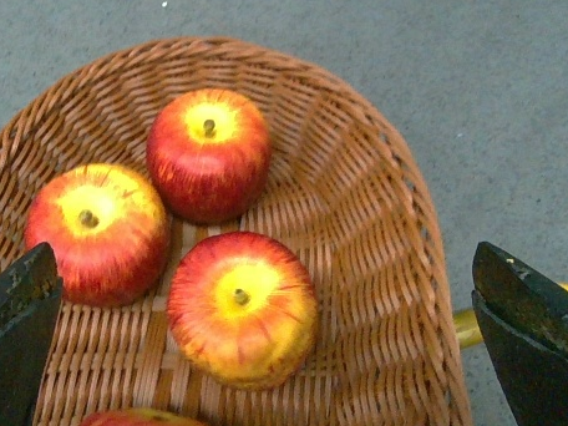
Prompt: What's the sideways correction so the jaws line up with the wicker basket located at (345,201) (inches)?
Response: Estimate: 2.7in right.

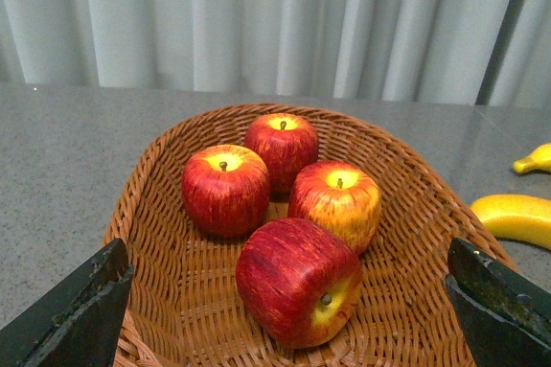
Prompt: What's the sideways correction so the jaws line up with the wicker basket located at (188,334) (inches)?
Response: Estimate: 1.8in left.

